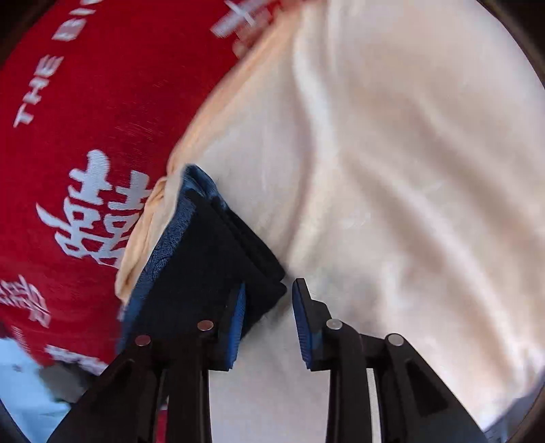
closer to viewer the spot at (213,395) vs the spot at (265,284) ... spot at (265,284)
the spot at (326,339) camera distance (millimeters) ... 74
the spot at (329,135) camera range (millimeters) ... 165
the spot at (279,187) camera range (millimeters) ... 180
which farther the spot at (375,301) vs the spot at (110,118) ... spot at (110,118)
